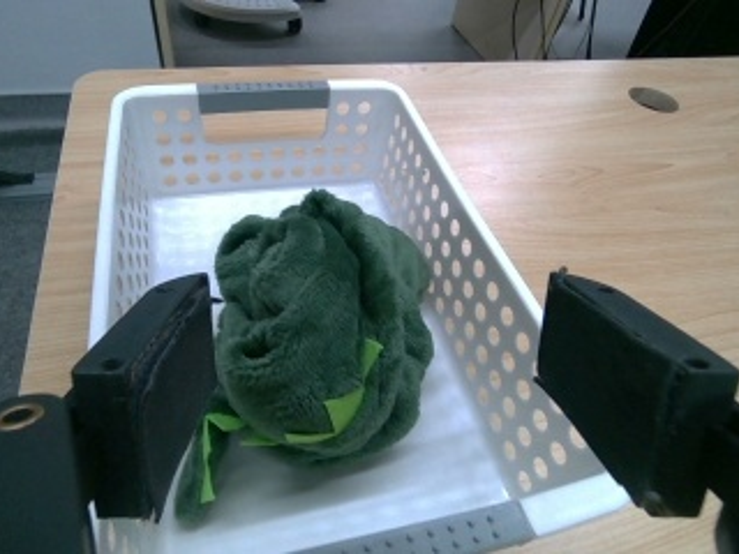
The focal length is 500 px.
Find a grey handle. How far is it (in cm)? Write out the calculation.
Location: (229, 98)
Opposite edges: (200, 99), (329, 96)
Size in pixels = sqrt((329 - 200)**2 + (99 - 96)**2) = 129 px
Actual size ~ 7.8 cm
Distance = focal length * actual size / size in pixels = 500 * 7.8 / 129 = 30.2 cm
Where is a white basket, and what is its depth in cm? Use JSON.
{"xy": [493, 478], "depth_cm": 22.9}
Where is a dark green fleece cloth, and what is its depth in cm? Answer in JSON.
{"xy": [324, 338], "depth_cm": 17.0}
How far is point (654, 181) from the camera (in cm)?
40.6
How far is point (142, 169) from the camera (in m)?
0.306
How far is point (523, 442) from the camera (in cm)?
21.5
